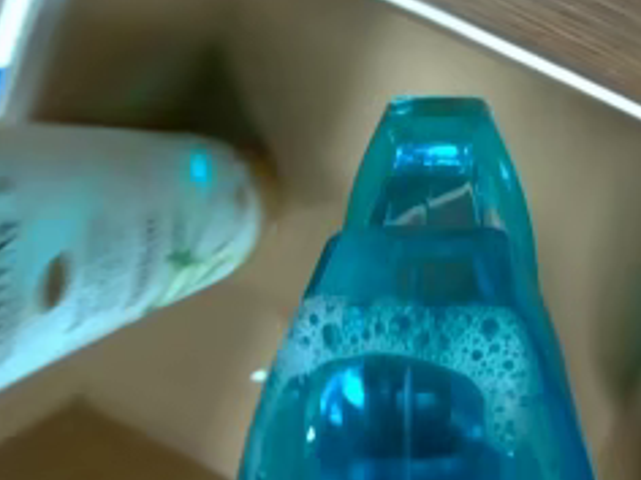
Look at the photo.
Input: Depth of the surface at x=215, y=264 from the viewer?
A. 48.9 cm B. 26.8 cm
Output: B
Input: How far away from the viewer does the surface at x=547, y=459 sit?
A. 7.8 cm B. 16.2 cm
Output: A
Input: What distance separates the surface at x=118, y=462 from the camera?
A. 53.4 cm B. 32.3 cm
Output: B
Input: How far into the scene is the surface at x=628, y=126, counting from the camera?
A. 39.8 cm B. 27.5 cm
Output: B
